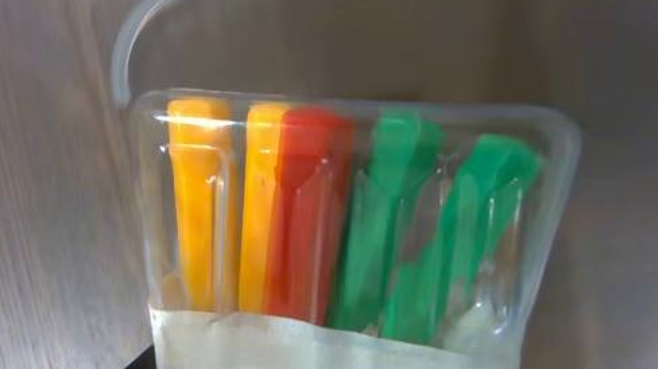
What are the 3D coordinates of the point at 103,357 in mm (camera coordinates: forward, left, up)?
(143, 77, -59)

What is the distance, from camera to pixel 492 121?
0.414ft

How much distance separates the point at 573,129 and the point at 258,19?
95 mm

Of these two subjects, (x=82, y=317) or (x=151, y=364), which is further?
(x=82, y=317)

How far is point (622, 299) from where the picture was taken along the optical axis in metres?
0.133

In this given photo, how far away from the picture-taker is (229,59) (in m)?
0.130

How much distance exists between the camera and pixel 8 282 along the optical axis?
0.141 meters

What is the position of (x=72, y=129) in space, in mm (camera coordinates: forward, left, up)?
(134, 81, 17)

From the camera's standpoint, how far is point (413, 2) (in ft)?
0.413

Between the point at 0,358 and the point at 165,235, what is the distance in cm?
7.9

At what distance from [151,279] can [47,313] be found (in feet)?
0.133

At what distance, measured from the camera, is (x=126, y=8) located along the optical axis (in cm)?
12.9

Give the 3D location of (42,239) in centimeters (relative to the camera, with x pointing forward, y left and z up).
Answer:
(13.9, 9.5, -1.8)

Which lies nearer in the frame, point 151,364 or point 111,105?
point 151,364

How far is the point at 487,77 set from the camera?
5.00 inches

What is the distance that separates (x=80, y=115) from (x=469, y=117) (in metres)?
0.118

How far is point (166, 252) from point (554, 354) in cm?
12.5

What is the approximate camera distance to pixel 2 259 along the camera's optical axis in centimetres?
14.0

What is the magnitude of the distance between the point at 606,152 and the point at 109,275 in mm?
156

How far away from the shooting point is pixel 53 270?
0.459 feet
